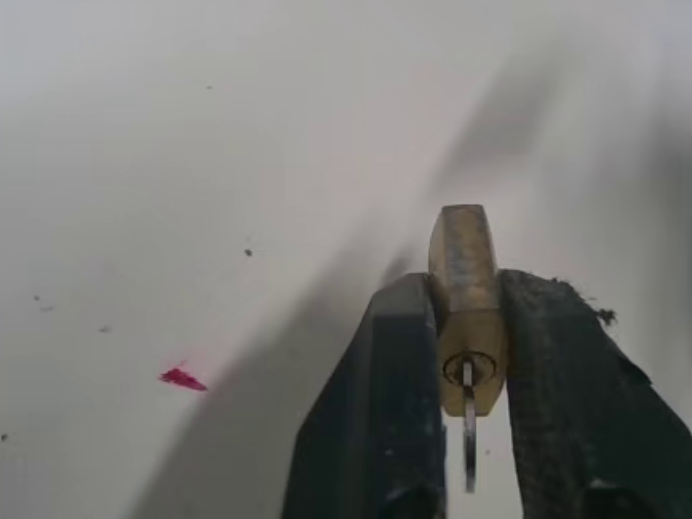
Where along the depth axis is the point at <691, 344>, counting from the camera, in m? Its depth is about 0.193 m.
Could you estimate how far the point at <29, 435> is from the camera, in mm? Roughly 92 mm from the viewpoint.
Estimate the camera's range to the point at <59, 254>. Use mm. Its depth is about 106 mm.
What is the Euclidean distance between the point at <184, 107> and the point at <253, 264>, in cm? Around 3.7 cm, point to point.
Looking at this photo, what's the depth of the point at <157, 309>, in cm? It's roughly 10.9 cm from the lens.
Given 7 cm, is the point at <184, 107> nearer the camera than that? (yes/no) no
